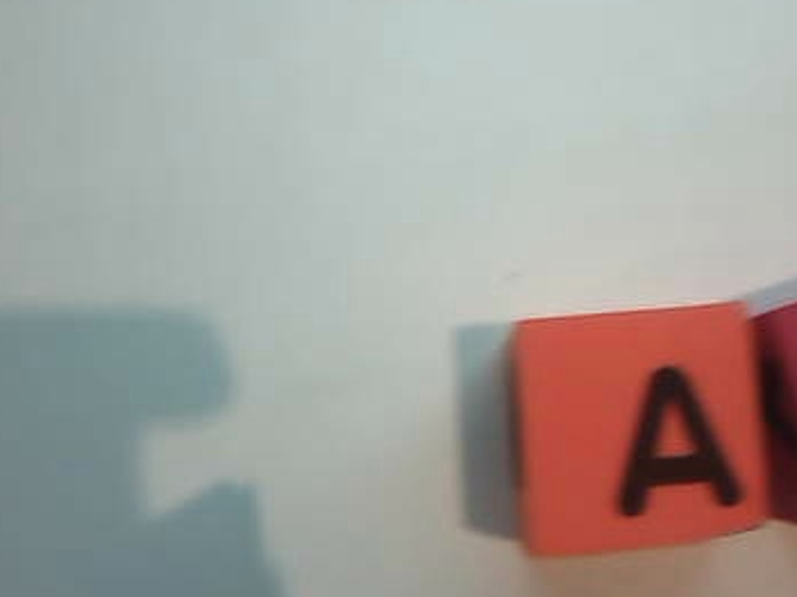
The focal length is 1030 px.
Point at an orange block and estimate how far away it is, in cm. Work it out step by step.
Position in the image: (641, 452)
Opposite edges: (518, 439), (758, 420)
Apparent span = sqrt((758 - 518)^2 + (439 - 420)^2) = 241 px
True span: about 5.3 cm
Depth = focal length * true span / apparent span = 1030 * 5.3 / 241 = 22.7 cm
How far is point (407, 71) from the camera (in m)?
0.291
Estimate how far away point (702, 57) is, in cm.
29.5
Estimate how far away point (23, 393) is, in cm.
27.1
